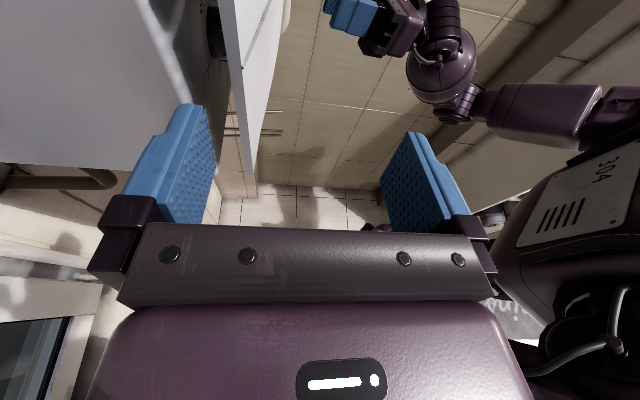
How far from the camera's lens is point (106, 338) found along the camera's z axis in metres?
0.61

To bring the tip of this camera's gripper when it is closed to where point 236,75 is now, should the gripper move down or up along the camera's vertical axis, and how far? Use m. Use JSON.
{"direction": "up", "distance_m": 0.035}

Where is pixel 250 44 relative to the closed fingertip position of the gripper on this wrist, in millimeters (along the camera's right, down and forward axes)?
(-28, -51, -7)

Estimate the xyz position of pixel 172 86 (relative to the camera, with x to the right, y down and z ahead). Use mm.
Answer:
(-73, -56, 121)

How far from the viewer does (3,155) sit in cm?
17.5

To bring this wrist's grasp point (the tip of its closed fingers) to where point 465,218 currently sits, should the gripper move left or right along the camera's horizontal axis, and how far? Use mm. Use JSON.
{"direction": "right", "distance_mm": 61}

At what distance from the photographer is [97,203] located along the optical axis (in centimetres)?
45.3

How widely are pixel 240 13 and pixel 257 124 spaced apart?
8.8cm

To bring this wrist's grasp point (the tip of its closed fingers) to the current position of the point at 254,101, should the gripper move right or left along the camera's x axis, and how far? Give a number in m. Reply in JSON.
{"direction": "left", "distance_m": 0.036}

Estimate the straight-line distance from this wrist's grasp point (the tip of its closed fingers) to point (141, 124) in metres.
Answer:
0.10

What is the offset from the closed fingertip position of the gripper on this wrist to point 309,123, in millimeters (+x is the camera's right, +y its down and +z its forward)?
(-40, -315, 962)

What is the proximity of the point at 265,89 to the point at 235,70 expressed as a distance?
3.08 inches

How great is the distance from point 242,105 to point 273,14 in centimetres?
7.6

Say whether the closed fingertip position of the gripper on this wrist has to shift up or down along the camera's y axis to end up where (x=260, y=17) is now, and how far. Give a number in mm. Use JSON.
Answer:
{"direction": "up", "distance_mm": 67}

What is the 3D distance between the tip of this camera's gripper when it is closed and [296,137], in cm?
110.0

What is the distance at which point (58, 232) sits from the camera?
14.70 inches

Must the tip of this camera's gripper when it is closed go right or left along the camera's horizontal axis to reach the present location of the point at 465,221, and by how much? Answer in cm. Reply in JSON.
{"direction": "right", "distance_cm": 6.0}

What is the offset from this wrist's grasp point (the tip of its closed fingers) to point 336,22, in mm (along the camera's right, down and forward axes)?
(28, -200, 184)

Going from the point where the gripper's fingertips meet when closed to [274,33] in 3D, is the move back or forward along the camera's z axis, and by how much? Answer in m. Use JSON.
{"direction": "forward", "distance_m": 0.057}

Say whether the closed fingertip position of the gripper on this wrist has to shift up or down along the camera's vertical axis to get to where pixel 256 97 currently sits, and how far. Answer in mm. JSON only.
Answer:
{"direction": "up", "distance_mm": 41}
